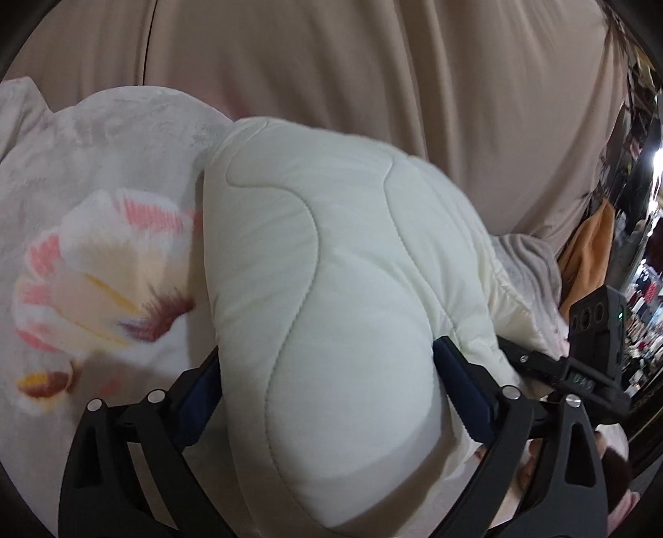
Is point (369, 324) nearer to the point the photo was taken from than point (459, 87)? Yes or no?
Yes
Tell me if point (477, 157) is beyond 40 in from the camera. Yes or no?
No
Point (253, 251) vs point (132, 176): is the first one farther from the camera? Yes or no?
No
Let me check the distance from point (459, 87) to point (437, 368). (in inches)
I'd say 17.8 in.
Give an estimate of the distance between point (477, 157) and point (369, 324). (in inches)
Best guess: 21.0 in.
